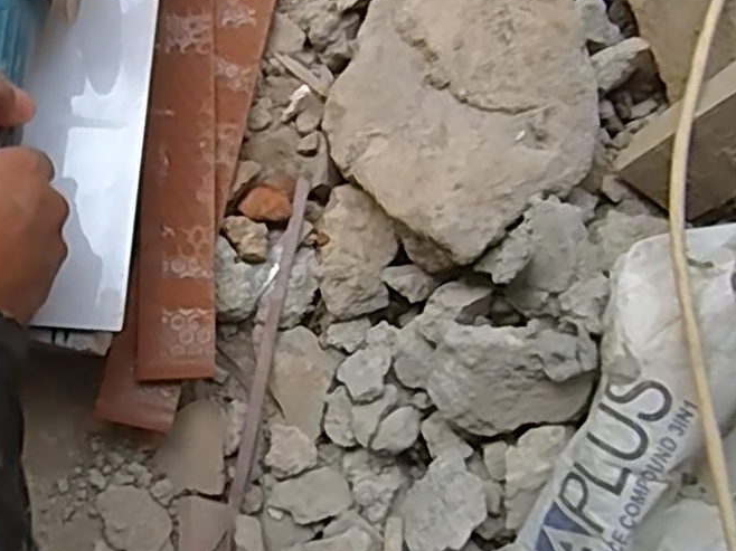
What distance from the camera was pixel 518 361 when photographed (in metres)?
0.459

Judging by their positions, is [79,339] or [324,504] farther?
[324,504]

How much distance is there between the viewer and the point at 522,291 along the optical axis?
19.06 inches

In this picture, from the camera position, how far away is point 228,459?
52.3cm

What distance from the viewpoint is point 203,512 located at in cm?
51.7

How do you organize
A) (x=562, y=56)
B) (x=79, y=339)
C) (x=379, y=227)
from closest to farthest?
1. (x=79, y=339)
2. (x=562, y=56)
3. (x=379, y=227)

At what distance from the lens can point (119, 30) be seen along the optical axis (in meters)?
0.478

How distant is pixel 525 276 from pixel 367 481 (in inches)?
6.46

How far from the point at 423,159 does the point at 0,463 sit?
0.984 ft

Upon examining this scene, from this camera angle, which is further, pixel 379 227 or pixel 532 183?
pixel 379 227

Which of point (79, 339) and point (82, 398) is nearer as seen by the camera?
point (79, 339)

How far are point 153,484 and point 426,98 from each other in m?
0.313

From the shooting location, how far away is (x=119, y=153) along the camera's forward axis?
1.507 ft

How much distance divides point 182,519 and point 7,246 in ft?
0.836

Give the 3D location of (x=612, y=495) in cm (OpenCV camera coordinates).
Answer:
(12.3, 11.2, 41.5)

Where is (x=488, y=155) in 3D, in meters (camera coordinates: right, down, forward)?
(0.071, -0.072, 0.475)

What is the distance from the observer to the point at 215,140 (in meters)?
0.535

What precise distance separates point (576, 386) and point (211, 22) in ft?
1.158

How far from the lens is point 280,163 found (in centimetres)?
55.7

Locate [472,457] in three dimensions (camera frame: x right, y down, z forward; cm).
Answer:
(6.5, 11.7, 51.3)

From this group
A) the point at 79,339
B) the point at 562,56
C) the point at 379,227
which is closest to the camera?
the point at 79,339

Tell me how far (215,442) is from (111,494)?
7.7 cm

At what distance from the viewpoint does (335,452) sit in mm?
533
